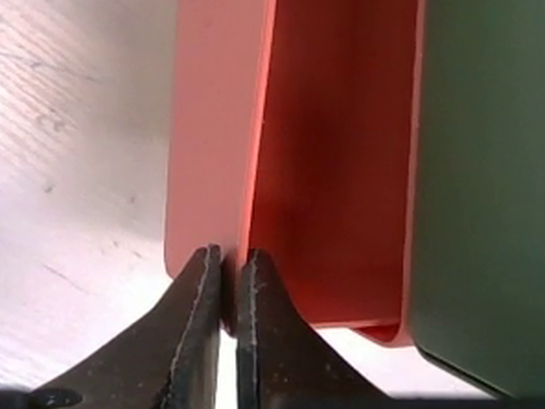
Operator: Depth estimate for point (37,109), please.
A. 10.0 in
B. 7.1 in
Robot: A.
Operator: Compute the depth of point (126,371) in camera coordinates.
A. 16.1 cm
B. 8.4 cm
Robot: B.
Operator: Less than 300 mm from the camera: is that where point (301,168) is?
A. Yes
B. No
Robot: A.
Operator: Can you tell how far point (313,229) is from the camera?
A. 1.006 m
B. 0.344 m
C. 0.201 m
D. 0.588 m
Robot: C.
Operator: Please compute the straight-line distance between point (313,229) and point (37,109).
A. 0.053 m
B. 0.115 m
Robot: B.
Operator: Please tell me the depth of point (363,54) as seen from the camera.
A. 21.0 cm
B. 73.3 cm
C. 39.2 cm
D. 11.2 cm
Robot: A.
